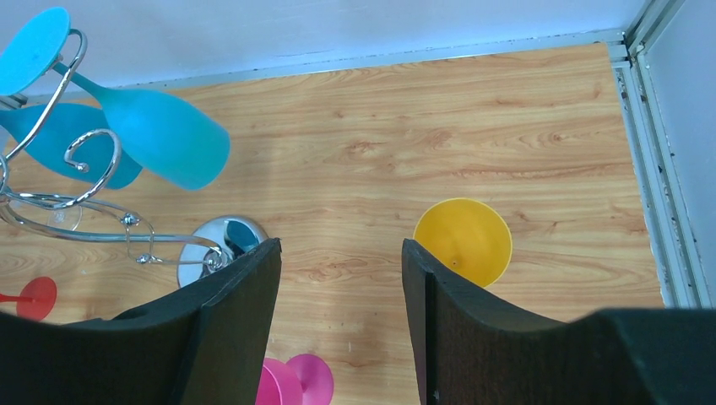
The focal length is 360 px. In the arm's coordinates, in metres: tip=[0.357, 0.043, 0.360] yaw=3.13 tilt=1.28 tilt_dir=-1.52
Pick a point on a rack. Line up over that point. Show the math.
Rack: at (212, 248)
Where the gripper would land: (406, 321)
Error right in the image ≈ -0.225 m
Error up in the image ≈ 0.079 m
Image right, in the arm's axes = (cos(yaw), sin(yaw)) = (cos(3.13), sin(3.13)) = (-1.000, 0.012)
Image up, in the arm's axes = (-sin(yaw), cos(yaw)) = (-0.012, -1.000)
Move = error right × image right + error up × image up = -0.225 × (-1.000, 0.012) + 0.079 × (-0.012, -1.000) = (0.224, -0.082) m
Target = tip + move = (0.357, 0.043) + (0.224, -0.082) = (0.581, -0.039) m
Length of the move = √(0.224² + (-0.082)²) = 0.239 m
Lined up before moving (within 0.02 m)? 0.239 ≥ 0.02, so no
